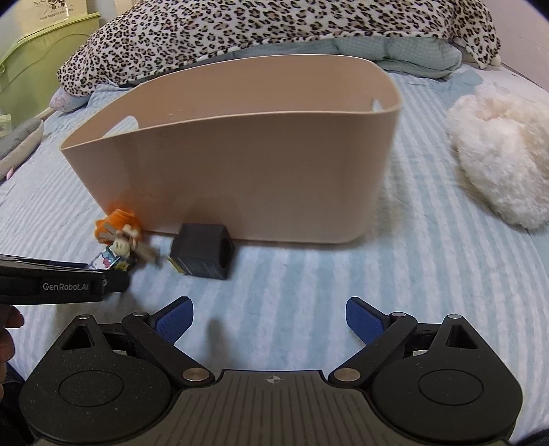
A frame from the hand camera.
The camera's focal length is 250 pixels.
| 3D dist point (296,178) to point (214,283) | 11 centimetres. |
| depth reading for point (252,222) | 19 centimetres. |
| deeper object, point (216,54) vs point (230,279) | Point (216,54). |
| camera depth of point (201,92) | 30 centimetres. |
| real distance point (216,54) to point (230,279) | 71 centimetres. |
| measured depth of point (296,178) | 15 centimetres. |
